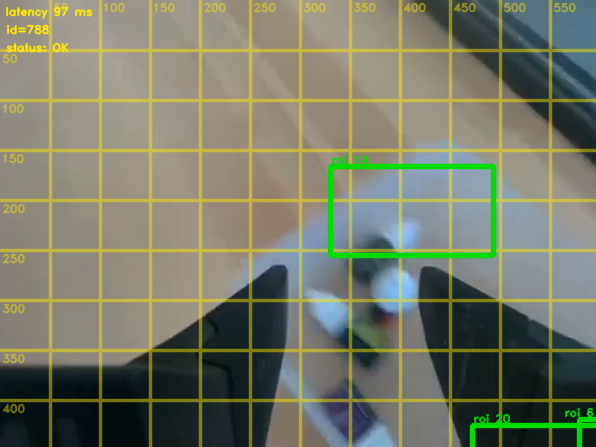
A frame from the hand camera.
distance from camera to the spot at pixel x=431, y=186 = 25.1 cm
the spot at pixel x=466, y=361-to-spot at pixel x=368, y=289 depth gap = 14.3 cm
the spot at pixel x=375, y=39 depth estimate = 31.5 cm
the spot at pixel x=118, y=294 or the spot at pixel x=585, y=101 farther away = the spot at pixel x=585, y=101
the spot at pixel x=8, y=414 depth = 3.6 cm
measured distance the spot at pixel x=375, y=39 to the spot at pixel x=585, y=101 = 15.8 cm
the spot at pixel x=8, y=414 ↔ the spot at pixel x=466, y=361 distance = 7.2 cm
